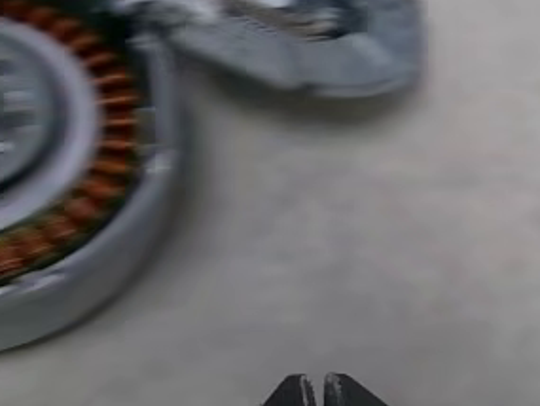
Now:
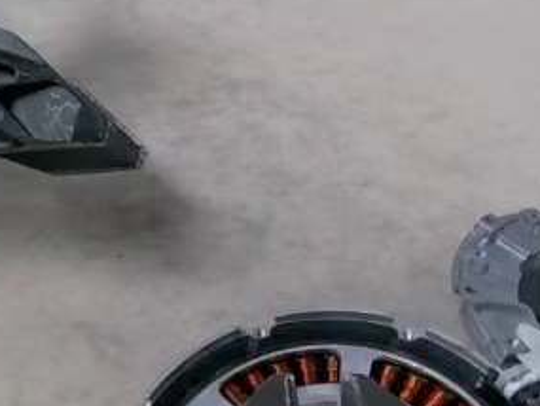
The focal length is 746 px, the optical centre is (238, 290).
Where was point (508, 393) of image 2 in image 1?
[122, 9]
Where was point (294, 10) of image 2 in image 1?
out of view
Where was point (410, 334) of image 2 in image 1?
out of view
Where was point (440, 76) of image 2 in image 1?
out of view
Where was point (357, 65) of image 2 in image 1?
out of view
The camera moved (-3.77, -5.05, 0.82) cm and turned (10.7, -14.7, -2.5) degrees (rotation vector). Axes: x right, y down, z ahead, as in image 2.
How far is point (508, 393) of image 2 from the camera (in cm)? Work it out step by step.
In image 1: (122, 9)
Lens distortion: small
Corrected for the turn = (122, 9) rotated by (-10.7, 14.7, 2.5) degrees = (325, 160)
Shift in y = 160 - 393 = -233 px
Pixels from centre = 160 - 290 = -130 px
Depth = (focal length * move down - pixels from centre * move ahead) / shift = (746 * (-5.05) - (-130) * 0.82) / (-233) = (-3767.3 - (-106.6)) / (-233) = -3660.7 / (-233) = 15.7 cm
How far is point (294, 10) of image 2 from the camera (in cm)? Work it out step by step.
In image 1: out of view, so can't triangulate
Depth ~ 30.3 cm
